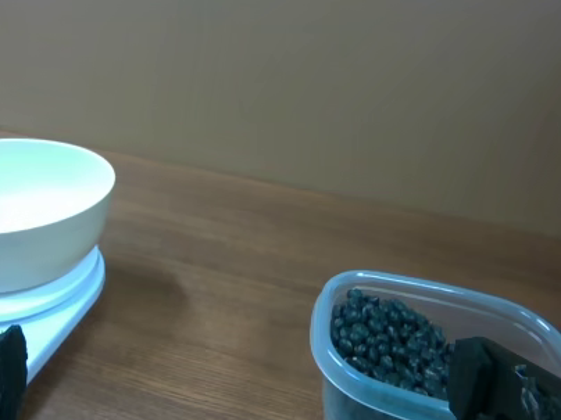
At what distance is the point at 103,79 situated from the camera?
0.62 meters

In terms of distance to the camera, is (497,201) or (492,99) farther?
(497,201)

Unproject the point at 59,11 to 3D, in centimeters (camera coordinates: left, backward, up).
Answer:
(30.4, -58.4, 27.3)

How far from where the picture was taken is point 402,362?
27.6cm

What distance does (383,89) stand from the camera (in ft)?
1.86

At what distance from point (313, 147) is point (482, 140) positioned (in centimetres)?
21.0

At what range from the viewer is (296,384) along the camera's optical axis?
1.080 feet

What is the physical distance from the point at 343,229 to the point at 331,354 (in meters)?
0.30

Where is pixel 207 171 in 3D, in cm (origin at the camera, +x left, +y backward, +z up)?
(10.6, -64.1, 5.6)

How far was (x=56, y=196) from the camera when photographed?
1.300 feet

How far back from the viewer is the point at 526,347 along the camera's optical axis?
12.68 inches

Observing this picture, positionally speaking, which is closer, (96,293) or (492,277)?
(96,293)

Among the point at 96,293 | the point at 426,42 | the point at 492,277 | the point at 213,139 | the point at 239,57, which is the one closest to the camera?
the point at 96,293

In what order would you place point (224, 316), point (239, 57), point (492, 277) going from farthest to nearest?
point (239, 57)
point (492, 277)
point (224, 316)

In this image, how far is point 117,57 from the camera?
23.61 inches

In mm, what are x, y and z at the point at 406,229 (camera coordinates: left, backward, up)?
(-155, -574, -24)

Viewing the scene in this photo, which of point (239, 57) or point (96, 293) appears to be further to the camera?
point (239, 57)

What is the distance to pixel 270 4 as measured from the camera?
21.34 inches

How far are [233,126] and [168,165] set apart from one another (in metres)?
0.11

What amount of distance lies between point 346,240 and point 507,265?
0.18 meters

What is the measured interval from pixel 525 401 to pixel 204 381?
272 millimetres

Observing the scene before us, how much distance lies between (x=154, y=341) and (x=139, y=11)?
0.44 meters

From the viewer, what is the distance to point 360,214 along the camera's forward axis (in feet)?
1.94
